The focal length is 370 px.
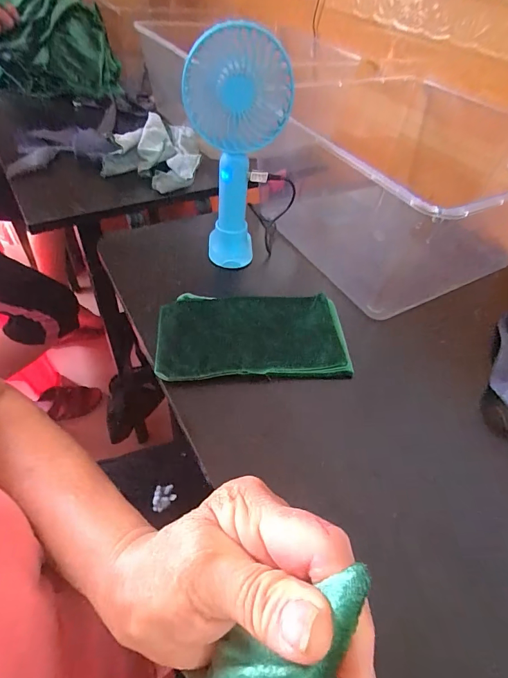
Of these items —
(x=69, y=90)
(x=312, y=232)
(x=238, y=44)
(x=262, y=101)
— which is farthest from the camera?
(x=69, y=90)

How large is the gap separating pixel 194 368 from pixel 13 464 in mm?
148

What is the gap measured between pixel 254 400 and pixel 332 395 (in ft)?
0.248

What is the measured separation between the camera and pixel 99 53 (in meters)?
0.750

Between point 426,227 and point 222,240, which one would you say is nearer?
point 222,240

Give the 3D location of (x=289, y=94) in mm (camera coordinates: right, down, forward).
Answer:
(33, -229, 345)

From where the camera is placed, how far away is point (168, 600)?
0.147m

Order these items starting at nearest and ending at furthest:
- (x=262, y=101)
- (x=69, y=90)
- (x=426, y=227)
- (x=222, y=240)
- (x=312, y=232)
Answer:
(x=262, y=101), (x=222, y=240), (x=426, y=227), (x=312, y=232), (x=69, y=90)

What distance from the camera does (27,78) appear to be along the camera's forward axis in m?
0.765

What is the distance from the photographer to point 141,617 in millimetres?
154

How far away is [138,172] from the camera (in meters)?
0.576

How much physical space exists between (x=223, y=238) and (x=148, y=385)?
24.62 inches

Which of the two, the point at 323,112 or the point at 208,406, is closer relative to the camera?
the point at 208,406

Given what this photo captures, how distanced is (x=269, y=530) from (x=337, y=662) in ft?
0.154

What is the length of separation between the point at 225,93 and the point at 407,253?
0.327m

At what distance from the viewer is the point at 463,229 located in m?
0.485

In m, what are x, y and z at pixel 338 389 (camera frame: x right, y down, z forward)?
(0.081, 0.049, 0.354)

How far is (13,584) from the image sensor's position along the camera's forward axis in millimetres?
178

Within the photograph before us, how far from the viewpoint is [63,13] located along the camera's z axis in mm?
717

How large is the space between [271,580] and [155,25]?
2.900ft

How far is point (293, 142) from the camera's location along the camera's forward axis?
0.604 metres

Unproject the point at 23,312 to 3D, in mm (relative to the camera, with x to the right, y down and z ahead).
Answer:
(-511, -59, 817)

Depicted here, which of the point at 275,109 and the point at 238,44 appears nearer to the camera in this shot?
the point at 238,44
